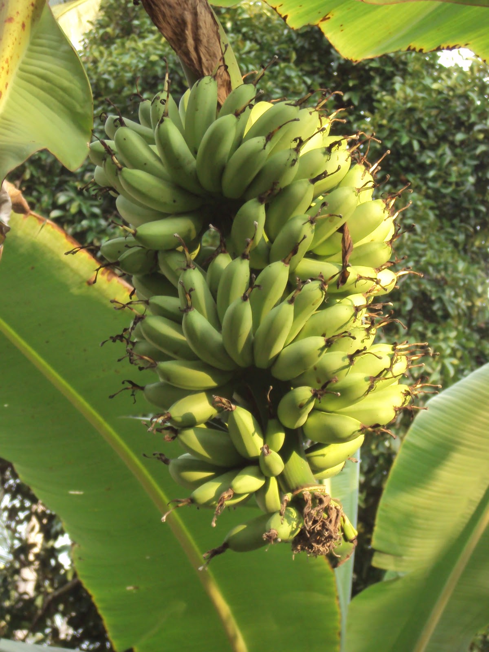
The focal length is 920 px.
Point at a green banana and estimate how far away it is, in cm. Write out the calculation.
Pixel: (157, 192)
Edge pixels: (118, 177), (198, 207)
Size in pixels = √((198 - 118)² + (207 - 177)²) = 85 px
True size ≈ 10.6 cm
Depth = focal length × true size / size in pixels = 920 × 10.6 / 85 = 114.7 cm
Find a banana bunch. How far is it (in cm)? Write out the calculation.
Pixel: (256, 301)
Edge pixels: (210, 76), (308, 552)
Size in pixels = √((308 - 210)² + (552 - 76)²) = 486 px
True size ≈ 58.6 cm
Depth = focal length × true size / size in pixels = 920 × 58.6 / 486 = 110.9 cm
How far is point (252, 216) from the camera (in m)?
1.085
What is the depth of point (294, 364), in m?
1.037
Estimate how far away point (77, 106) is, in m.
1.134
